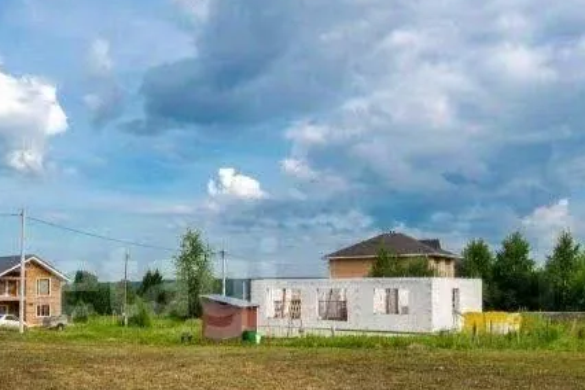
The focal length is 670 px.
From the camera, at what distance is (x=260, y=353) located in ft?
52.1

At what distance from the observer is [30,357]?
1370 cm

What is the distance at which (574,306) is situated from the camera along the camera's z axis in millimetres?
37953

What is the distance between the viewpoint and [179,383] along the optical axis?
9.66m

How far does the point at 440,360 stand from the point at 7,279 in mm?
35105

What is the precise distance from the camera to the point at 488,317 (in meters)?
23.4

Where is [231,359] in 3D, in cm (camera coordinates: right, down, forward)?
(-134, 359, 1418)

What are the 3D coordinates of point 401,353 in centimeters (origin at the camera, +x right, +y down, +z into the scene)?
(254, 388, 1643)

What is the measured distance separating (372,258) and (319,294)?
70.1ft

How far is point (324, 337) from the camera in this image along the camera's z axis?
69.2 feet

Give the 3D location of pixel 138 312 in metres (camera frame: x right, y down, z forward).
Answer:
(-6.94, 5.29, 28.85)

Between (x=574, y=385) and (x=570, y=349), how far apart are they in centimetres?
838

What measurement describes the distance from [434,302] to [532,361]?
32.9 feet

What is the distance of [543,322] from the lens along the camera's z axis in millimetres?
22551

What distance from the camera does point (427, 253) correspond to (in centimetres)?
4593

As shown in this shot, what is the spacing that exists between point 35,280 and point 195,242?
12.9 m

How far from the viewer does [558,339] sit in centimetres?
1919
